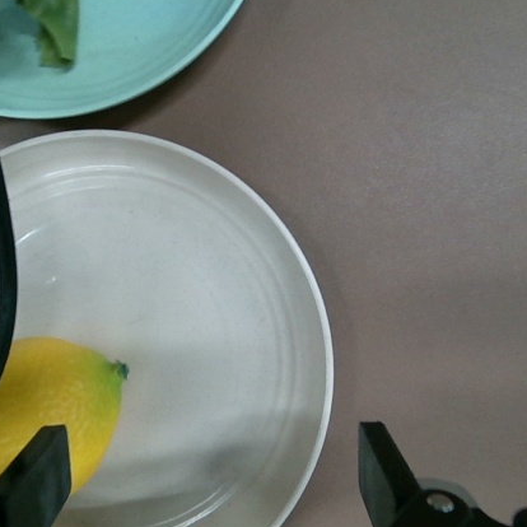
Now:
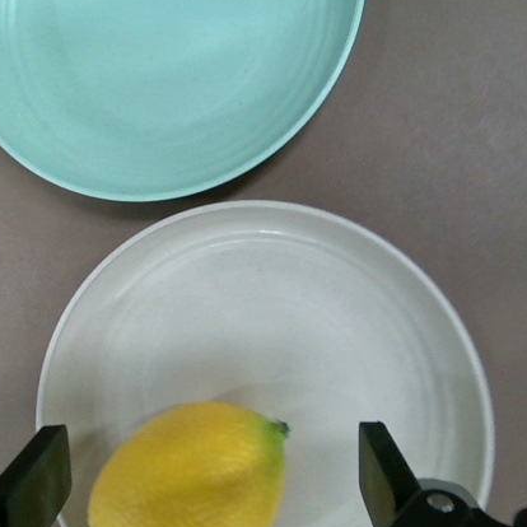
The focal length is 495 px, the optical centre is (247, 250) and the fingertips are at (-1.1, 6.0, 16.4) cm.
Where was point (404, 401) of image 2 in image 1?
[258, 362]
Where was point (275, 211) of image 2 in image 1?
[153, 149]
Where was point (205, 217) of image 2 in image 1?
[76, 144]
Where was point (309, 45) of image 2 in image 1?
out of view
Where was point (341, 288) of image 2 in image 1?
[212, 239]
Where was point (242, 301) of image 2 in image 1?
[109, 241]
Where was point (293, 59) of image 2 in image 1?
[196, 0]
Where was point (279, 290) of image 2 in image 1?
[148, 235]
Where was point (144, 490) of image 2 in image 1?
out of view
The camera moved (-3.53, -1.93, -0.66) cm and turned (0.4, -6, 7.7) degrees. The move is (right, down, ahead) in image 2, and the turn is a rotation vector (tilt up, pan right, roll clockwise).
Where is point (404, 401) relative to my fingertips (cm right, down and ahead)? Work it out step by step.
Match in image 1: (258, 362)
Lens distortion: small
Corrected for the turn = (258, 362) rotated by (-0.4, 6, -7.7) degrees = (325, 361)
Parallax in x = 325 − 404 = -79 px
Pixels from centre = 325 − 247 = 78 px
Depth = (focal length × move right − pixels from centre × move ahead) ÷ parallax = (495 × (-3.53) − 78 × (-0.66)) ÷ (-79) = (-1747.35 − (-51.48)) ÷ (-79) = -1695.87 ÷ (-79) = 21.5 cm
Right of the camera = (x − centre x) × depth ÷ focal length = (404 − 247) × 21.5 ÷ 495 = 6.8 cm
Down from the camera = (y − centre y) × depth ÷ focal length = (401 − 250) × 21.5 ÷ 495 = 6.6 cm
From the fingertips = (right, down, depth) − fingertips = (6.8, 6.6, 21.5) − (-1.1, 6.0, 16.4) = (7.9, 0.6, 5.1) cm
Between the fingers? no
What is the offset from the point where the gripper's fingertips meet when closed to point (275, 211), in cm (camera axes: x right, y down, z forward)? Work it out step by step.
Match in image 1: (153, 149)
Lens distortion: small
Corrected for the turn = (153, 149) rotated by (-0.4, 6, -7.7) degrees = (194, 164)
Parallax in x = 194 − 275 = -81 px
Pixels from centre = 194 − 247 = -53 px
Depth = (focal length × move right − pixels from centre × move ahead) ÷ parallax = (495 × (-3.53) − (-53) × (-0.66)) ÷ (-81) = (-1747.35 − 34.98) ÷ (-81) = -1782.33 ÷ (-81) = 22.0 cm
Right of the camera = (x − centre x) × depth ÷ focal length = (275 − 247) × 22.0 ÷ 495 = 1.2 cm
Down from the camera = (y − centre y) × depth ÷ focal length = (211 − 250) × 22.0 ÷ 495 = -1.7 cm
From the fingertips = (right, down, depth) − fingertips = (1.2, -1.7, 22.0) − (-1.1, 6.0, 16.4) = (2.3, -7.7, 5.6) cm
Between the fingers? no
